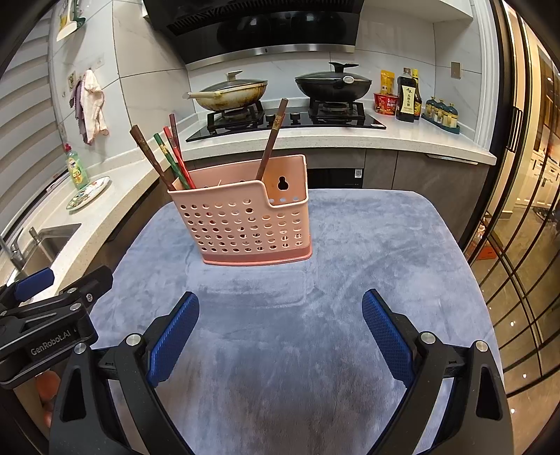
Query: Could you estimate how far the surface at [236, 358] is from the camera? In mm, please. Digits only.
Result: 228
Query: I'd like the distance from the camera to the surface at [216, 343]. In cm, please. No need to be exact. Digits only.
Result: 24
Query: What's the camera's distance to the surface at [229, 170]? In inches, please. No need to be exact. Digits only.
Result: 12
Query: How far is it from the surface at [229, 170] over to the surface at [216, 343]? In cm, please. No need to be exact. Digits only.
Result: 24
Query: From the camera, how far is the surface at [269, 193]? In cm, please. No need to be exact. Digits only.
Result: 32
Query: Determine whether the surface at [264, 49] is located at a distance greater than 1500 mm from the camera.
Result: No.
